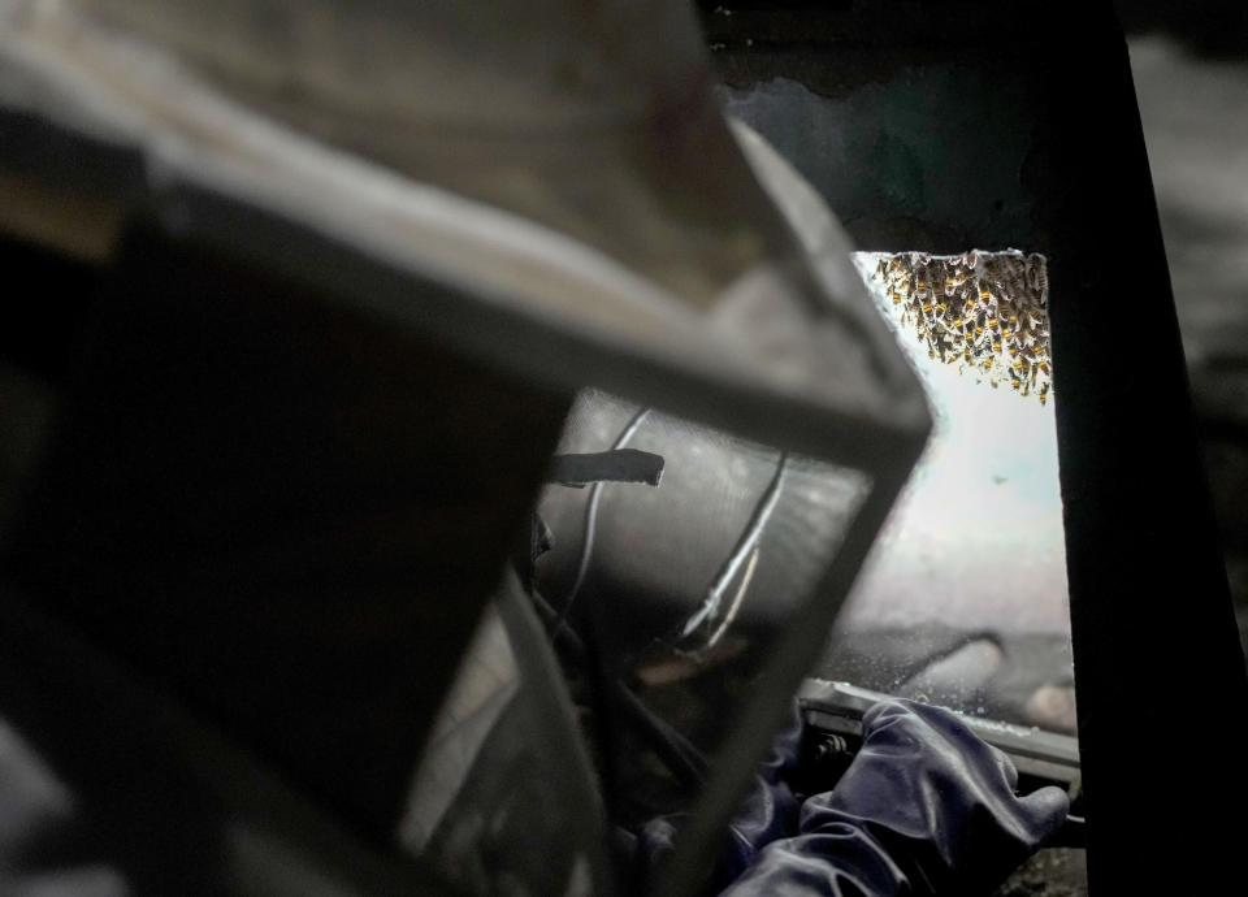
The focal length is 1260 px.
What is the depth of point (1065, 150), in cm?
109.9
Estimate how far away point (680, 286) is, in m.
0.452
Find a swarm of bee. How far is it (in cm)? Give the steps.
Position in the image: (976, 312)
Edges: (880, 258), (1048, 354)
Size in the image = √((1048 - 880)² + (354 - 258)²) = 193 px
True size ≈ 17.0 cm
Depth = focal length × true size / size in the image = 1260 × 17.0 / 193 = 111.0 cm
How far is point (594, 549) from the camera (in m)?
0.743
